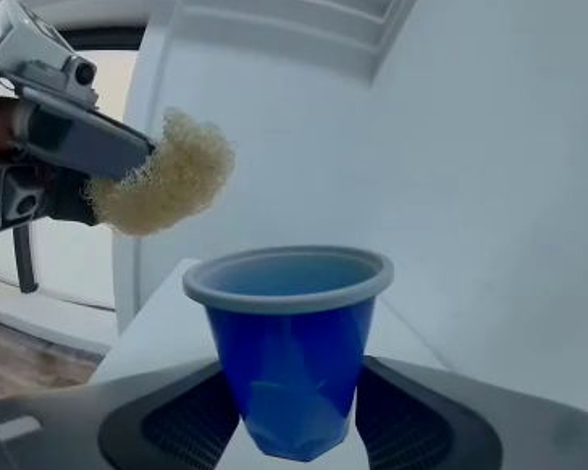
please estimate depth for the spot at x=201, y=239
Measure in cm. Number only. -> 107.5
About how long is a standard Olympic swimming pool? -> A standard Olympic swimming pool is 50 metres long.
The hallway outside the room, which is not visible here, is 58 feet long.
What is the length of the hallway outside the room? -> The hallway is 58 feet long.
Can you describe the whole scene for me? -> A blue cup with a pale rim is held between the dark pads of a gripper in the foreground. At the upper left, another mechanical device holds a fluffy, cream-coloured, fibrous clump. Behind them are plain white walls and a white surface, with a bit of brown floor at the lower left.
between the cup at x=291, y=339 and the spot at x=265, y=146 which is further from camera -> spot at x=265, y=146
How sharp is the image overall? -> Somewhat soft and slightly blurry.
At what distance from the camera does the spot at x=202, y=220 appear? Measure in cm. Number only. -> 105.5
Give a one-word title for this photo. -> Robotics
